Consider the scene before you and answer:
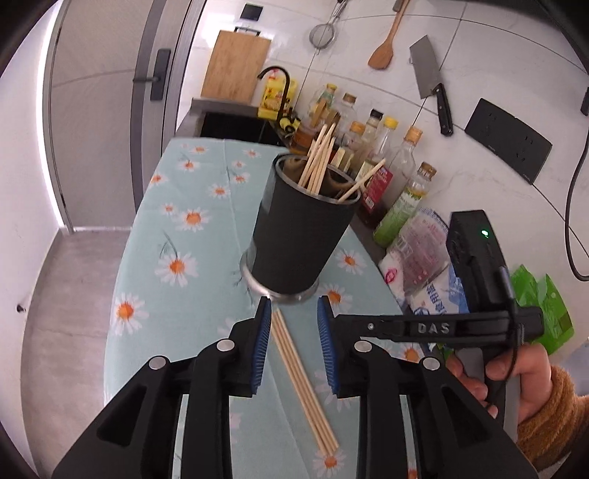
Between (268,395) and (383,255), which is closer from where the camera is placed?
(268,395)

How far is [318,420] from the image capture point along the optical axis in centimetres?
19.8

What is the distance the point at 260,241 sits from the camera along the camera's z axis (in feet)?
0.88

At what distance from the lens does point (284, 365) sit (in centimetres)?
24.0

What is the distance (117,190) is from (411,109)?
1531 millimetres

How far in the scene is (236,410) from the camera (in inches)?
7.29

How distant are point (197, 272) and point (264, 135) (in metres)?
0.92

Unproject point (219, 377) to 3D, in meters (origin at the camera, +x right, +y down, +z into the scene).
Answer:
(-0.025, 0.043, 0.063)

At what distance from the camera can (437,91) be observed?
33.2cm

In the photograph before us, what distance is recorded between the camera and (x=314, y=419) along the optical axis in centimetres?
19.8

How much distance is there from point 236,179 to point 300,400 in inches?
17.89

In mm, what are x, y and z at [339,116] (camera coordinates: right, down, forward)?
(115, -346, 528)

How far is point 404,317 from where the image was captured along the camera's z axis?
0.435 feet

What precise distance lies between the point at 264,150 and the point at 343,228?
1.725 feet

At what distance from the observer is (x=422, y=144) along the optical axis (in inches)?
16.46

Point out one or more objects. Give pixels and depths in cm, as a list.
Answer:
- daisy-print cloth [191,279]: 28.1 cm
- dark utensil cup [305,228]: 22.7 cm
- cleaver [430,81]: 34.5 cm

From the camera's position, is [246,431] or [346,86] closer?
[246,431]

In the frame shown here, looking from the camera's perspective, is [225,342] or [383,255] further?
[383,255]
